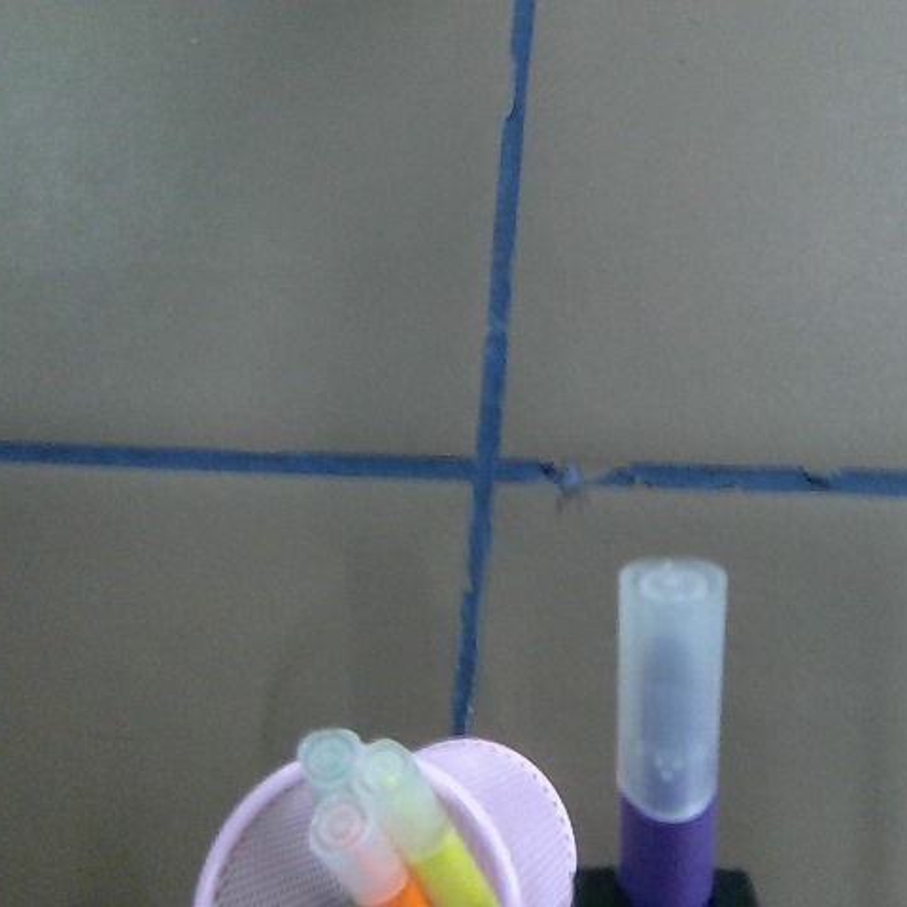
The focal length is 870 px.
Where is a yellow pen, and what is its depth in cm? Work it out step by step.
Location: (392, 788)
Opposite edges: (397, 848), (449, 816)
Size in the image = sqrt((449 - 397)**2 + (848 - 816)**2) = 61 px
True size ~ 1.5 cm
Depth = focal length * true size / size in the image = 870 * 1.5 / 61 = 21.4 cm
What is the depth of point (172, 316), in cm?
39.8
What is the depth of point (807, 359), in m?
0.344
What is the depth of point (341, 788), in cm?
21.4
